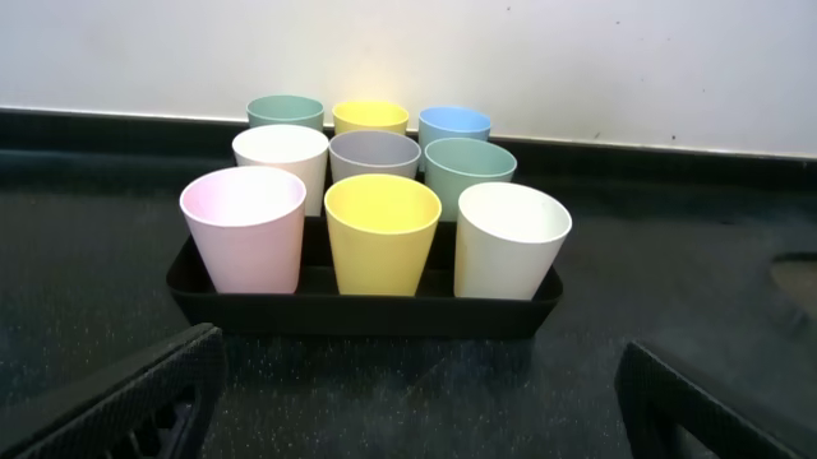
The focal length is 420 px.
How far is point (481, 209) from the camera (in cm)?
30.2
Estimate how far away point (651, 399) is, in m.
0.076
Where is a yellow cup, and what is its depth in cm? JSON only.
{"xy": [384, 208], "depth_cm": 30.0}
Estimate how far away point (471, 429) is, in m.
0.237
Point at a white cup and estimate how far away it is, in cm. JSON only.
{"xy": [515, 222], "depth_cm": 30.4}
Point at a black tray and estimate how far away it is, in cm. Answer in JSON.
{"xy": [315, 311], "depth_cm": 26.4}
